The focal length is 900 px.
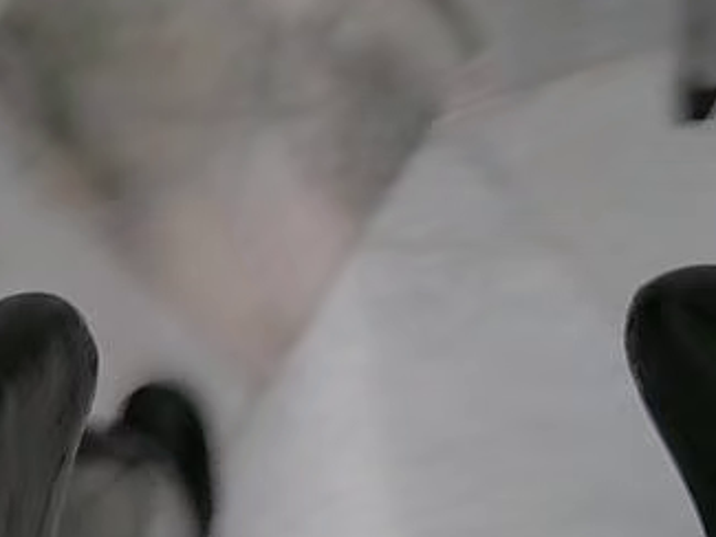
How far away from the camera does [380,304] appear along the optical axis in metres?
0.642

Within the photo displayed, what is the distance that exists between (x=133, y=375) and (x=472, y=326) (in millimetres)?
243

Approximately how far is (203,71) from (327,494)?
315 mm

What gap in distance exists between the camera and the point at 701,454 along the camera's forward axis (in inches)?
3.73

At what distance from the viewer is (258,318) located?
632 mm

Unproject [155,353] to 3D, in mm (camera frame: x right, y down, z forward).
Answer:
(-145, 61, 622)

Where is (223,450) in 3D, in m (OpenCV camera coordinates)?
(-0.096, 0.130, 0.624)

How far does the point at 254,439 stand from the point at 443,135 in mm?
255

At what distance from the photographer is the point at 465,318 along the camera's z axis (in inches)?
25.51

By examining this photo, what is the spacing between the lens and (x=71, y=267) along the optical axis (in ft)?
2.027

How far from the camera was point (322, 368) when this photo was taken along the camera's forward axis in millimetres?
635

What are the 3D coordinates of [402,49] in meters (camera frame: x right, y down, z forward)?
(0.030, -0.156, 0.653)

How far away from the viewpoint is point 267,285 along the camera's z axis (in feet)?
2.078

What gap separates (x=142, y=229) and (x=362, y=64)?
7.76 inches

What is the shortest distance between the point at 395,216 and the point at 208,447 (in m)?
0.212

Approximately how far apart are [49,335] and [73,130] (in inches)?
22.59

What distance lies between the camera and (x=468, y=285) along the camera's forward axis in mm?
649

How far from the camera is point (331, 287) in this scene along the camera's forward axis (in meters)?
0.638
